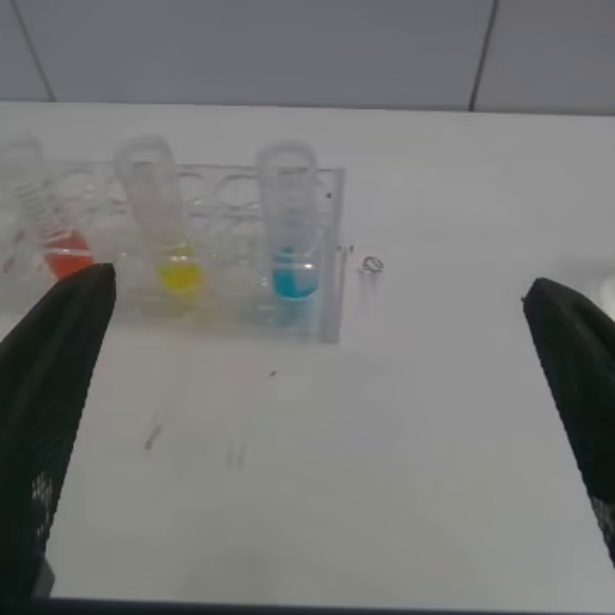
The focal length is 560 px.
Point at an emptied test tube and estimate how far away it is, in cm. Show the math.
Position in the image: (146, 168)
Edge pixels: (139, 225), (183, 210)
Span in pixels = sqrt((183 - 139)^2 + (225 - 210)^2) = 46 px
Actual span ≈ 2.6 cm
Depth = focal length * actual span / span in pixels = 560 * 2.6 / 46 = 31.7 cm
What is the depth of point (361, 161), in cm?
45.6
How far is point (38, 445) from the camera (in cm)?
8.3
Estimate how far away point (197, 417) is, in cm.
32.6
